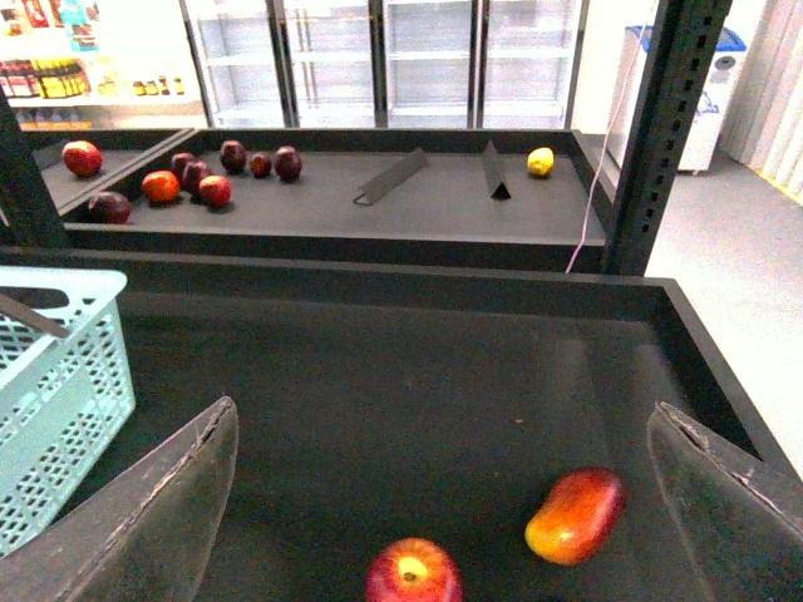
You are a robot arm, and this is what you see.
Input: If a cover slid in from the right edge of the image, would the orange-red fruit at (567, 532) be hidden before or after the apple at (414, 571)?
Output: Before
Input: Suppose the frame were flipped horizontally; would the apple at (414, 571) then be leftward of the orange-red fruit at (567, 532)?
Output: No
